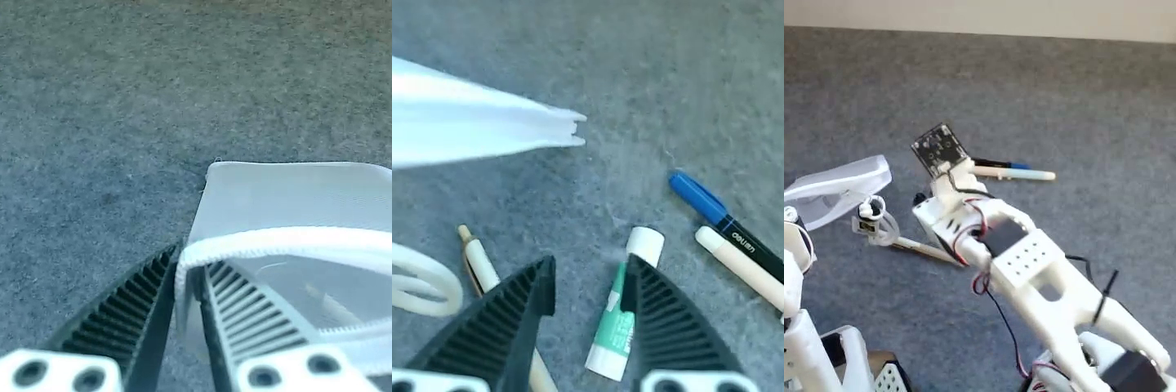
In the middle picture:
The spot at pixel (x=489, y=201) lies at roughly 235 mm from the camera.
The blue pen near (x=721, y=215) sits 224 mm from the camera.
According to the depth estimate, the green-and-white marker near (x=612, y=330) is 188 mm from the camera.
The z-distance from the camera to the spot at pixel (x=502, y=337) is 90 mm.
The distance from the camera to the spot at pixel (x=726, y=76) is 282 mm.
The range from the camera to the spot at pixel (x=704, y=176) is 246 mm.
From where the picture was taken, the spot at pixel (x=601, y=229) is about 229 mm away.
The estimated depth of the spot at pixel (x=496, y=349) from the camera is 86 mm.
